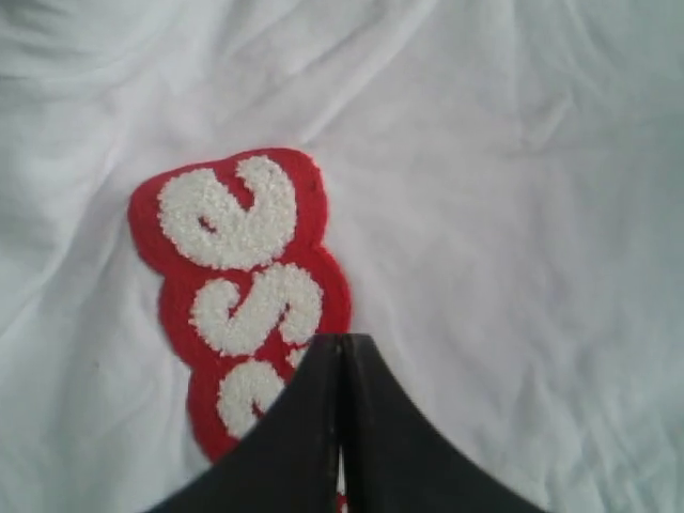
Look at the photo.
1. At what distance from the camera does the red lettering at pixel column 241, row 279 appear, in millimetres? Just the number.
181
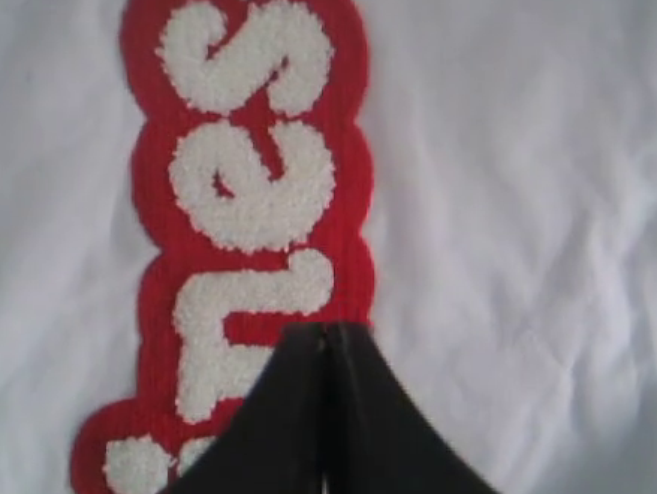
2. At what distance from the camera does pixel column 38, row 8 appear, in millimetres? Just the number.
205
